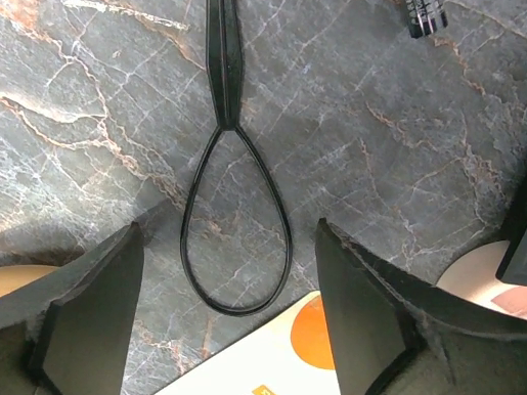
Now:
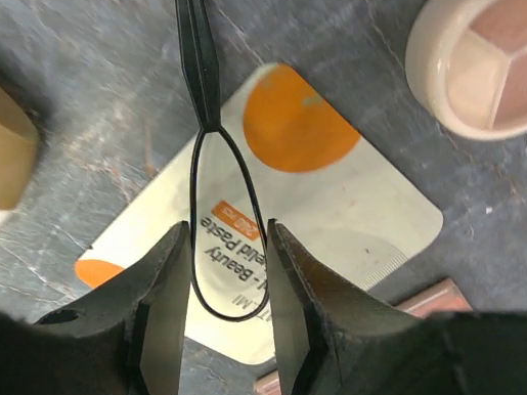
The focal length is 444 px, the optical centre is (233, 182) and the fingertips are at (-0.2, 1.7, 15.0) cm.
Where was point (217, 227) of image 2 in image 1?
out of view
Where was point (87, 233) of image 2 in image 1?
[141, 392]
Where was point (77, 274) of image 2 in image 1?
out of view
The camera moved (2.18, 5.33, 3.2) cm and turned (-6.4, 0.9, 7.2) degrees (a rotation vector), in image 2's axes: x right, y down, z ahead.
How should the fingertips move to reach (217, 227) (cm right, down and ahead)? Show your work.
Same point in image 1: out of view, so can't triangulate
Estimated depth ≈ 16.3 cm
Right of the camera = (x - centre x) * depth / focal length = (217 - 233) * 16.3 / 444 = -0.6 cm
Down from the camera = (y - centre y) * depth / focal length = (227 - 182) * 16.3 / 444 = 1.7 cm
From the fingertips = (right, down, depth) - fingertips = (-0.6, 1.7, 16.3) - (-0.2, 1.7, 15.0) = (-0.4, 0.0, 1.3) cm
Is that point where the fingertips would close? maybe
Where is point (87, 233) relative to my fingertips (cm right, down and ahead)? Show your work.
Same point in image 1: (141, 392)
Lens distortion: small
Corrected for the turn = (141, 392) rotated by (6.4, -0.9, -7.2) degrees = (161, 344)
Parallax in y = 344 - 233 = 111 px
Pixels from centre = 344 - 182 = 162 px
Depth = (focal length * move down - pixels from centre * move ahead) / parallax = (444 * 5.33 - 162 * 3.2) / 111 = (2366.52 - 518.4) / 111 = 1848.12 / 111 = 16.6 cm
Right of the camera = (x - centre x) * depth / focal length = (87 - 233) * 16.6 / 444 = -5.5 cm
Down from the camera = (y - centre y) * depth / focal length = (233 - 182) * 16.6 / 444 = 1.9 cm
From the fingertips = (right, down, depth) - fingertips = (-5.5, 1.9, 16.6) - (-0.2, 1.7, 15.0) = (-5.3, 0.2, 1.6) cm
Is that point where the fingertips would close? no
